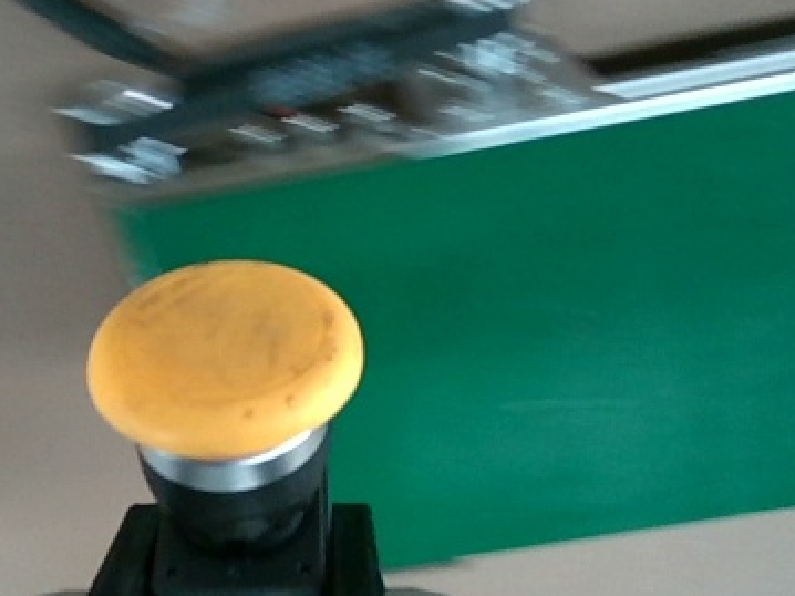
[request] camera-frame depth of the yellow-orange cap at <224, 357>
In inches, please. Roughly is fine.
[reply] about 5 inches
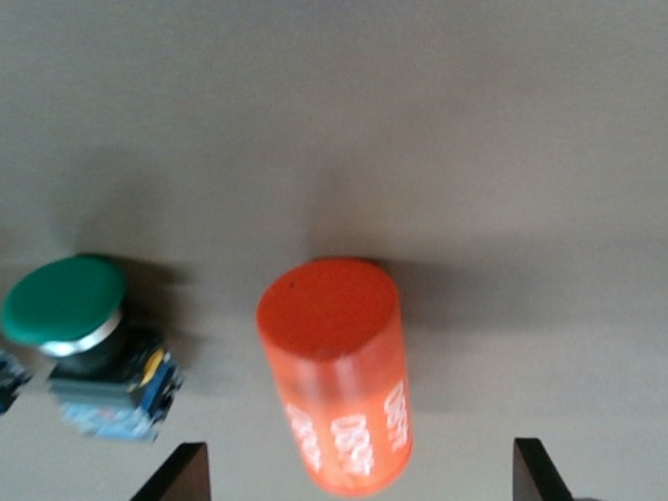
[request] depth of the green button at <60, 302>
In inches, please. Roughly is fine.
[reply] about 7 inches
